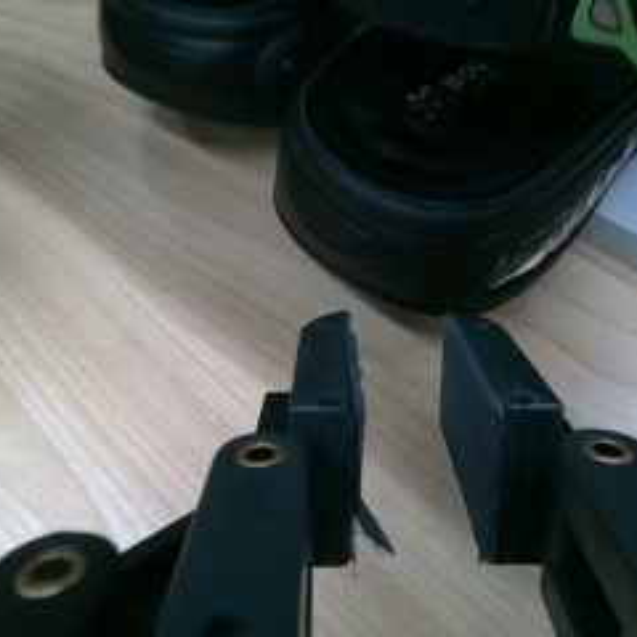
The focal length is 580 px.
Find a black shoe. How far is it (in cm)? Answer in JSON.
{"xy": [218, 59], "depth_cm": 14.2}
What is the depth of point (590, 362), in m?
0.144
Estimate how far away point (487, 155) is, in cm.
12.6
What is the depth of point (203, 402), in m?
0.145
